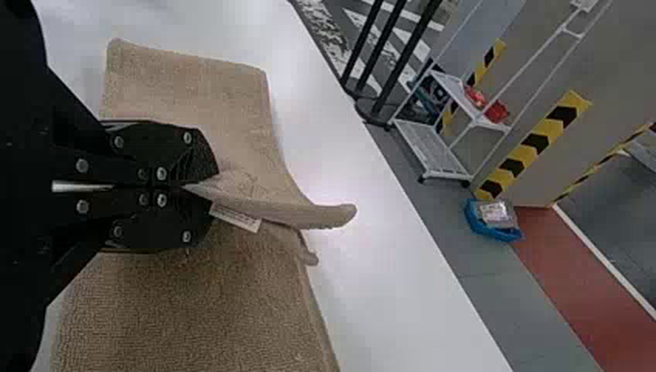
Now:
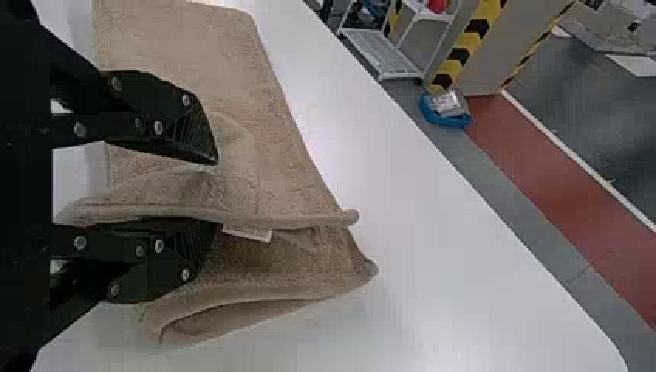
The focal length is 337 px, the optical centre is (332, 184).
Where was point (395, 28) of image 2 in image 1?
[448, 127]
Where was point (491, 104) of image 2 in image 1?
[541, 218]
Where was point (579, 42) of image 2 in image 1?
[639, 164]
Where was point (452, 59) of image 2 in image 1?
[505, 169]
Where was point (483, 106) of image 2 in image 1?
[533, 219]
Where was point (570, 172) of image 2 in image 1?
[633, 316]
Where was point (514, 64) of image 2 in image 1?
[570, 181]
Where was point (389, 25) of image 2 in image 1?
[441, 122]
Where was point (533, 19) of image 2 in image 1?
[596, 142]
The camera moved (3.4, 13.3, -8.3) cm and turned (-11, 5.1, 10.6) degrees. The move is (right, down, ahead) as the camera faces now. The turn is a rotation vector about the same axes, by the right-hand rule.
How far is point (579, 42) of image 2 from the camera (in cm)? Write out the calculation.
Match in image 1: (639, 164)
Lens distortion: small
Corrected for the turn = (639, 164) rotated by (11, -5.1, -10.6) degrees = (586, 49)
Disparity in x = 586 - 579 = 7 px, too small to triangulate
Depth by eye ≈ 489.7 cm
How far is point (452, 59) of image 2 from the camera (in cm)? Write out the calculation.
Match in image 1: (505, 169)
Lens distortion: small
Corrected for the turn = (505, 169) rotated by (11, -5.1, -10.6) degrees = (463, 76)
Disparity in y = 76 - 59 = 17 px
Pixels from centre = 76 - 184 = -108 px
Depth = (focal length · move down - pixels from centre · move ahead) / disparity = (337 · 13.3 - (-108) · (-8.3)) / 17 = (4482.1 - 896.4) / 17 = 3585.7 / 17 = 210.9 cm
